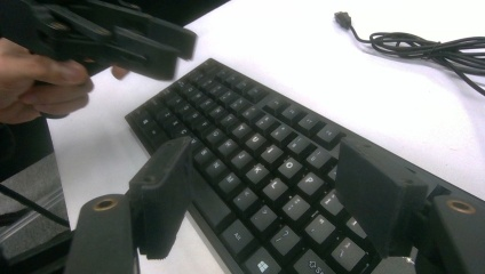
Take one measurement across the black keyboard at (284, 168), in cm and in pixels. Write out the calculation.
Actual span ≈ 12.8 cm
Edges: (199, 227), (343, 128)
Span in the image = sqrt((343 - 199)^2 + (227 - 128)^2) = 175 px
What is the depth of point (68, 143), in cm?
30.1
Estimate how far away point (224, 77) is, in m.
0.27
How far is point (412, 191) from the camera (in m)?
0.07
